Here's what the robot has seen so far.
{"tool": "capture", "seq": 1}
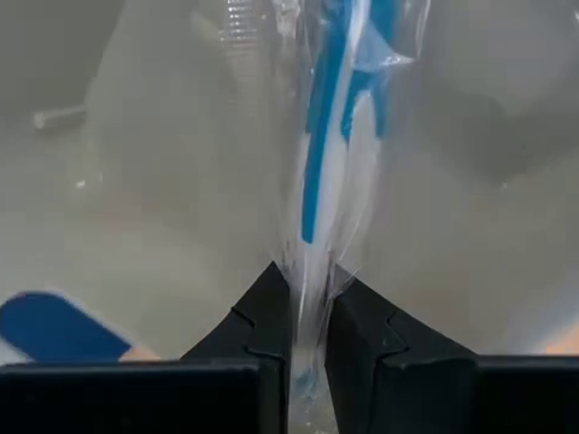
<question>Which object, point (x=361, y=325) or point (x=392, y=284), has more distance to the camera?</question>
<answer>point (x=392, y=284)</answer>
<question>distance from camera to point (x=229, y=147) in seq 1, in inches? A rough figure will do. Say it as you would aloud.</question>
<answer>five inches</answer>
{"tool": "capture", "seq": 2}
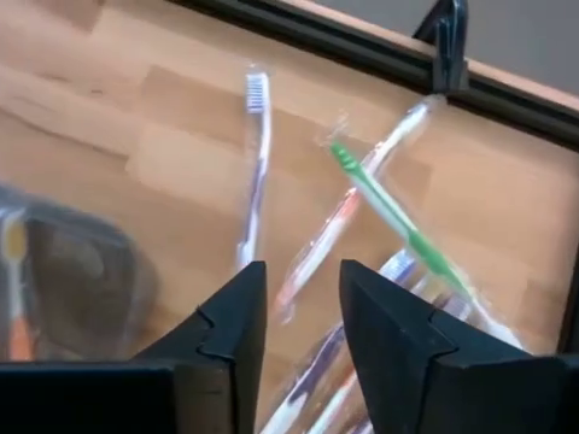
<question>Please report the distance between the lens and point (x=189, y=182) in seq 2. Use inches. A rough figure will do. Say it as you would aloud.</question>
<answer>eleven inches</answer>
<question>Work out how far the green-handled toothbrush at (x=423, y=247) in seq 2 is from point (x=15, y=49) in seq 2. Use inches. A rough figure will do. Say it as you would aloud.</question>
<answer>thirteen inches</answer>
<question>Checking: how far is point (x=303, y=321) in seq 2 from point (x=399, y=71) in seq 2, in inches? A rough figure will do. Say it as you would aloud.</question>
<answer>eight inches</answer>
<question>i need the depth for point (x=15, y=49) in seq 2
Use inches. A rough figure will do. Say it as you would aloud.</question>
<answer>eleven inches</answer>
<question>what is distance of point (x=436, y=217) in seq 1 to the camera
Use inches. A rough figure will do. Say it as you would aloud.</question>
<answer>five inches</answer>
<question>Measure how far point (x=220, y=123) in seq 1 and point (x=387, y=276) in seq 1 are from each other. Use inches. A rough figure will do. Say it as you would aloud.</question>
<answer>three inches</answer>
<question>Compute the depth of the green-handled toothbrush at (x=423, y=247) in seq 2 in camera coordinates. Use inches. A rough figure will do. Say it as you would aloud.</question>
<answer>eleven inches</answer>
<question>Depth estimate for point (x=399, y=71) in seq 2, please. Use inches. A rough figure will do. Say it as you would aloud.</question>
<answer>eleven inches</answer>
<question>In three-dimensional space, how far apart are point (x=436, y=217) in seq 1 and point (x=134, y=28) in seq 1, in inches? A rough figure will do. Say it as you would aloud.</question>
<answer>four inches</answer>
